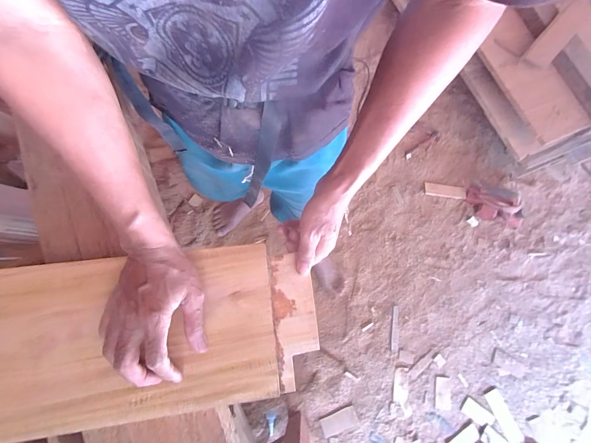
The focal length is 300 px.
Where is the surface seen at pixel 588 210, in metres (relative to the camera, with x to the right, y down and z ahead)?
(1.279, -0.047, 1.281)

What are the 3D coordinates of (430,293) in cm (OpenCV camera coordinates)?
(51.7, 27.7, 113.0)

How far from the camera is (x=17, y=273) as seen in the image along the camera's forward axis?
1.240ft

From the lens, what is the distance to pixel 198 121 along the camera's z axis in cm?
36.3

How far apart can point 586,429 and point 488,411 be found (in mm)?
328

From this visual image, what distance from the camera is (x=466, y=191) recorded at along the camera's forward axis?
49.59 inches

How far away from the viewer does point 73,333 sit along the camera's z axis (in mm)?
360

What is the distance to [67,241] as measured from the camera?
0.42m

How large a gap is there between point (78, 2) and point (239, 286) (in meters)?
0.30

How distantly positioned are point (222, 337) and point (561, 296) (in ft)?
4.47

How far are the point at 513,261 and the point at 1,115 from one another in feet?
6.31

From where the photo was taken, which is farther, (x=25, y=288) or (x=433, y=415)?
(x=433, y=415)

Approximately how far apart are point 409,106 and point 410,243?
0.97 m

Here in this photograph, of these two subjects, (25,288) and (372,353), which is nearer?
(25,288)

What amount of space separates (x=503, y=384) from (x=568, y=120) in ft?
3.23

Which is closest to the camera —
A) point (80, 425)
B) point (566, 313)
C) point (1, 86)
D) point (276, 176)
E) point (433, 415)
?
point (1, 86)

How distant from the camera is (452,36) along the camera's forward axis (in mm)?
271

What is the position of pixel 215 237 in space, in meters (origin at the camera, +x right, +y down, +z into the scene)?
(-0.302, 0.063, 1.161)

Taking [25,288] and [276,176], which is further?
[276,176]

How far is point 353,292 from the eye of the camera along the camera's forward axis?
1.11 meters

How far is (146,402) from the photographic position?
34.7cm

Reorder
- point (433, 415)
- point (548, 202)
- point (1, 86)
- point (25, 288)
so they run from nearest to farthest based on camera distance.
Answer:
point (1, 86) → point (25, 288) → point (433, 415) → point (548, 202)

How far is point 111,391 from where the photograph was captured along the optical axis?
0.35 meters
